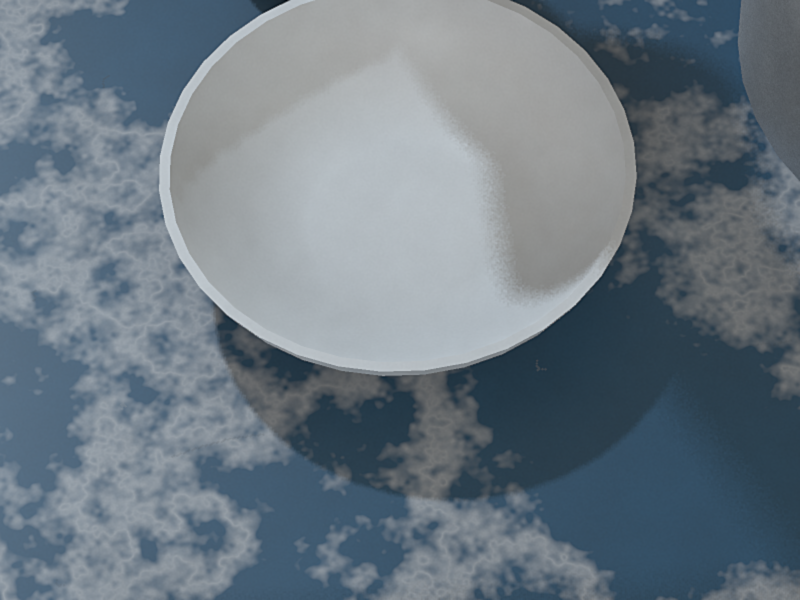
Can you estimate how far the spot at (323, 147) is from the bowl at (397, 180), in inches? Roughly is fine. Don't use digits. one inch
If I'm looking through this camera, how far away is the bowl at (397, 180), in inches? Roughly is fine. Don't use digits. thirty-five inches
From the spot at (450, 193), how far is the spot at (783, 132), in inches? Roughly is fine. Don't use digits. four inches
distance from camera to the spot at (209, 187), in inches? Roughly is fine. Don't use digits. thirty-four inches
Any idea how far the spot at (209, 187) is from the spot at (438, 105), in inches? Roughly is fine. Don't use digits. three inches
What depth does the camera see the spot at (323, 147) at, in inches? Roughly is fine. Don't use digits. thirty-five inches
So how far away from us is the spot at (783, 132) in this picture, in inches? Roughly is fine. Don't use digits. thirty-four inches
